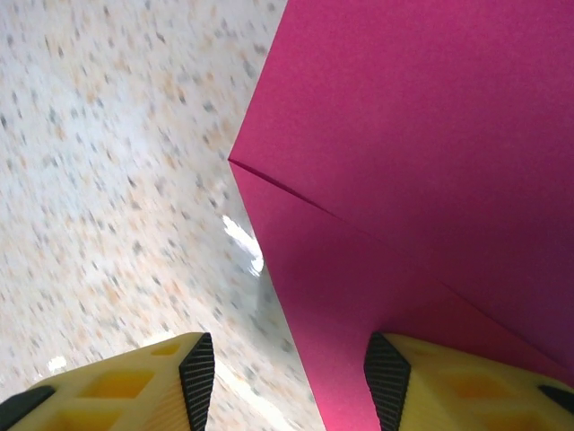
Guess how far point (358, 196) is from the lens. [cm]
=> Approx. 8.3 cm
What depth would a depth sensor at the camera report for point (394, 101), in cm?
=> Approx. 7.6 cm
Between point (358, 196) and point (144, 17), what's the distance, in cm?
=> Approx. 7.8 cm
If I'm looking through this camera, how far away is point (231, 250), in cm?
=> Approx. 10.3 cm
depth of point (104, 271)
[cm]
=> Approx. 12.6 cm
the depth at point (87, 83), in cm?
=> Approx. 11.1 cm
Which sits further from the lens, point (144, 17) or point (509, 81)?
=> Point (144, 17)
